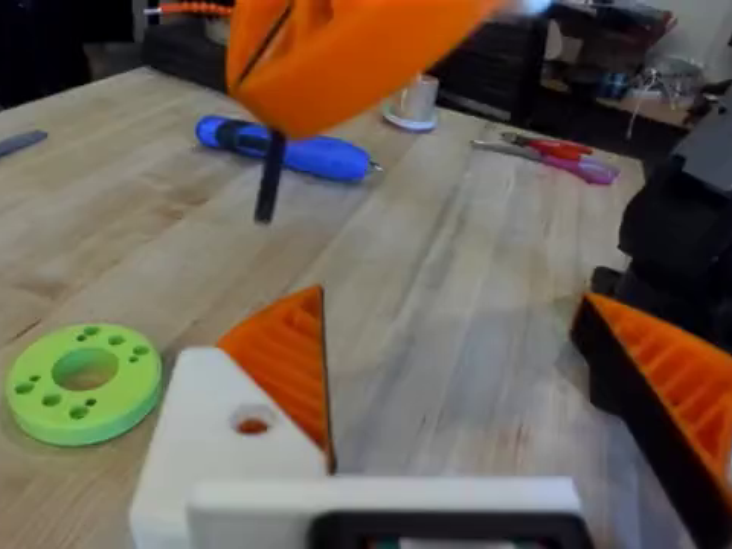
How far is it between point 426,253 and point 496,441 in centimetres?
22.0

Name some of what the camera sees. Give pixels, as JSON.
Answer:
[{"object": "orange wedge", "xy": [290, 359]}, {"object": "thin dark screw", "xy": [270, 174]}]

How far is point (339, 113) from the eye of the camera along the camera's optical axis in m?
0.115

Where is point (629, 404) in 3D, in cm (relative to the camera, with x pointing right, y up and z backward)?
(6.3, -3.1, -13.8)

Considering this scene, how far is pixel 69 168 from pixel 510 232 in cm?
47.4

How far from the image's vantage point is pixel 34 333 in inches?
14.48

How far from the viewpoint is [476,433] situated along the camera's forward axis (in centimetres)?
37.4

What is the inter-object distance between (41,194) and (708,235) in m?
0.558

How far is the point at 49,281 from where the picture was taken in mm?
414

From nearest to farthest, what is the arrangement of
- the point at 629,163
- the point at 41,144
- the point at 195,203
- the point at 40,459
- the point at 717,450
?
the point at 717,450 → the point at 40,459 → the point at 195,203 → the point at 41,144 → the point at 629,163

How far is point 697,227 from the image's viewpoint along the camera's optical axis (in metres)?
0.408

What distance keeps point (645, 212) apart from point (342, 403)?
0.870ft

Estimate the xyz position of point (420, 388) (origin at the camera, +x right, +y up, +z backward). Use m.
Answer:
(0.038, -0.081, -0.398)

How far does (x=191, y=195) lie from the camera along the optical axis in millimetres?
558

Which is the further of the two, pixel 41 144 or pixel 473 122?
pixel 473 122

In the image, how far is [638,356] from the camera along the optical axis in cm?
13.6

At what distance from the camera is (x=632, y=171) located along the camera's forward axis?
2.747ft

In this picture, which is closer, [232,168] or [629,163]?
[232,168]
